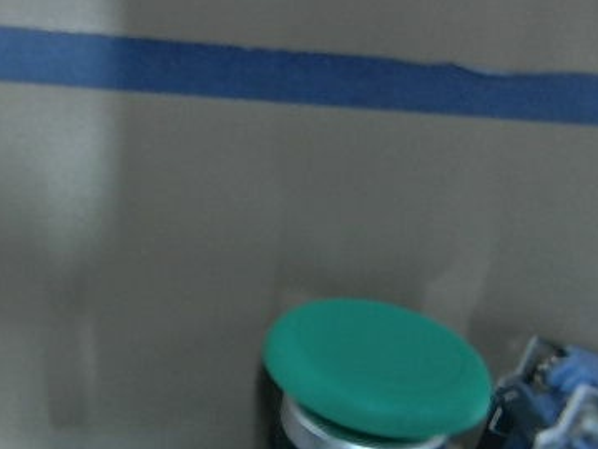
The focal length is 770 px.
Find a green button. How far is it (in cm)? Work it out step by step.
Location: (376, 368)
Edge pixels: (266, 341), (488, 396)
Apparent size = sqrt((488 - 266)**2 + (396 - 341)**2) = 229 px
True size ~ 3.9 cm
Depth = focal length * true size / apparent size = 770 * 3.9 / 229 = 13.1 cm
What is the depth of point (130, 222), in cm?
15.5
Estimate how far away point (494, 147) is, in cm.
15.4
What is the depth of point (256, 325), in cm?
16.3
